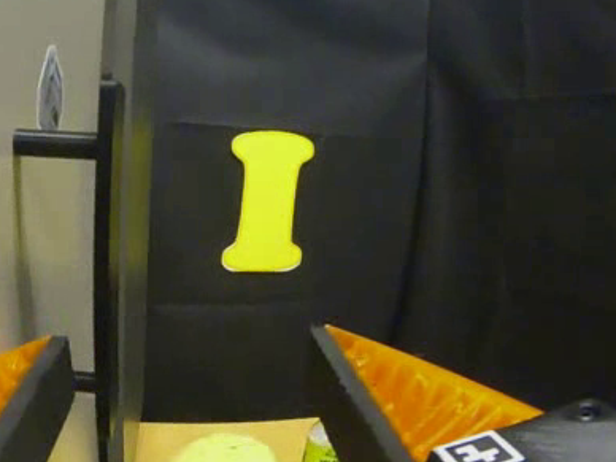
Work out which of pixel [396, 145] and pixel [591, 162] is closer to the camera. pixel [591, 162]
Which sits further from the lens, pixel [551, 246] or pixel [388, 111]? pixel [388, 111]
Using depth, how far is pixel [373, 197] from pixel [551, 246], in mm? 394
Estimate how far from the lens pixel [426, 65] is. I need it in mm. 1064
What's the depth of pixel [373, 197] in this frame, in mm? 1063
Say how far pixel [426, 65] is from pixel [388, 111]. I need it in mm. 160
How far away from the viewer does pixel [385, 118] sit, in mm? 1046
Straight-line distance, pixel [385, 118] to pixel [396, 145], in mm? 69
